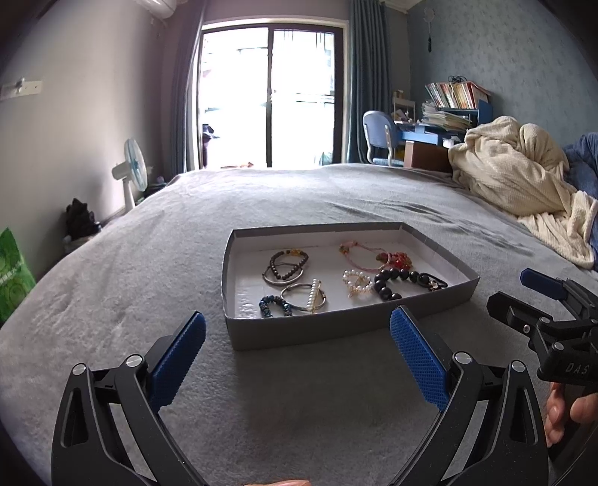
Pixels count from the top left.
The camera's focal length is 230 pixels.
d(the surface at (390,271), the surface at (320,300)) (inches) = 4
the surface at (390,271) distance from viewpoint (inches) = 11
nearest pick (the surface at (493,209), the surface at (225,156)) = surface at (493,209)
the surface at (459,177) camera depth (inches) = 40
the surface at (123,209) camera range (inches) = 58
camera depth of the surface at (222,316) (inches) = 8
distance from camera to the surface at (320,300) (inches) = 10
